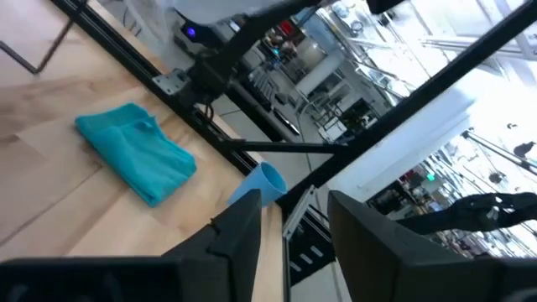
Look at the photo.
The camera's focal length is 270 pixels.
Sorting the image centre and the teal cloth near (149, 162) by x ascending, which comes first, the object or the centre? The object.
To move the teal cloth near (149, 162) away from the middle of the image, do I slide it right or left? Left.
